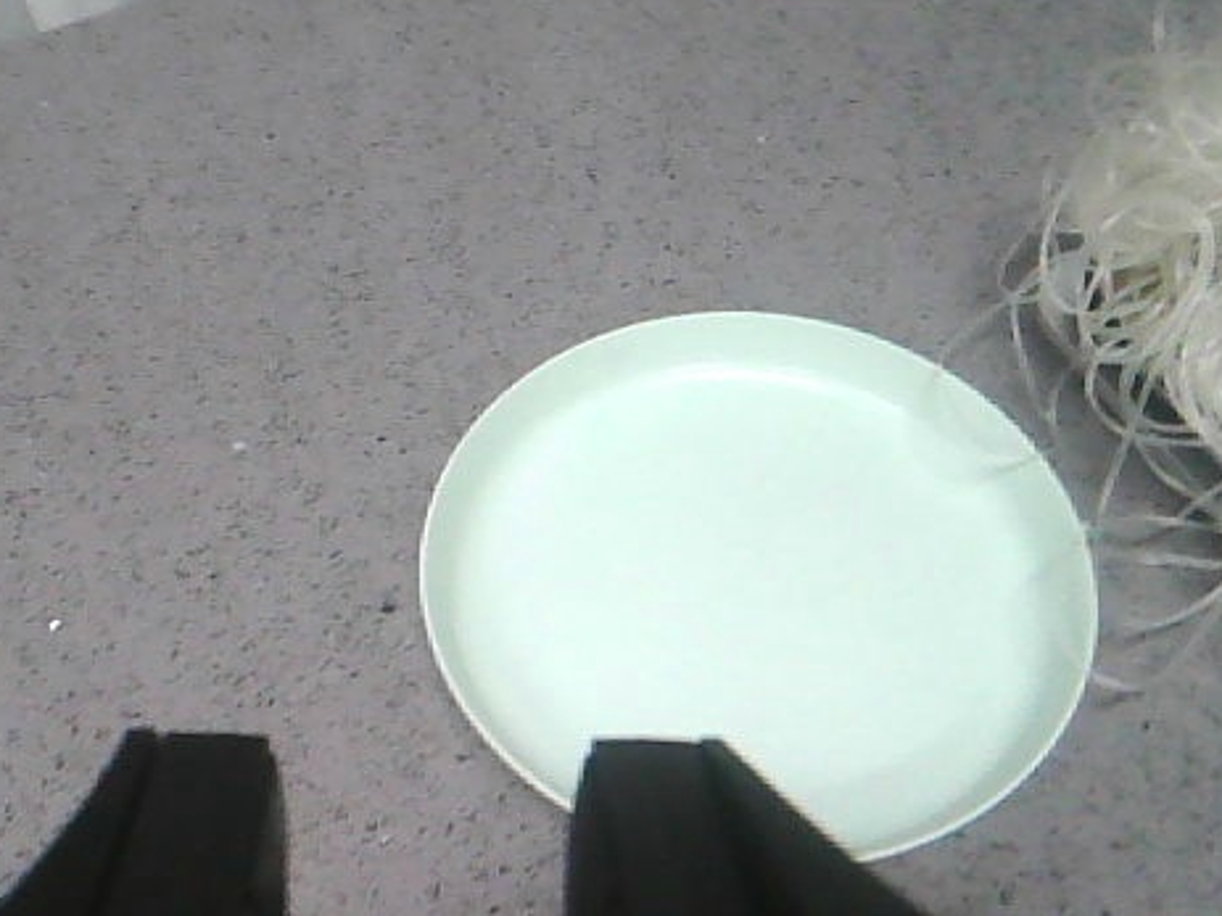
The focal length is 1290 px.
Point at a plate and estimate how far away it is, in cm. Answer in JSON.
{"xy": [753, 529], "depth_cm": 39.8}
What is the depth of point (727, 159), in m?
0.50
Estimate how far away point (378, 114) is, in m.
0.54
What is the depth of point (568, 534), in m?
0.40
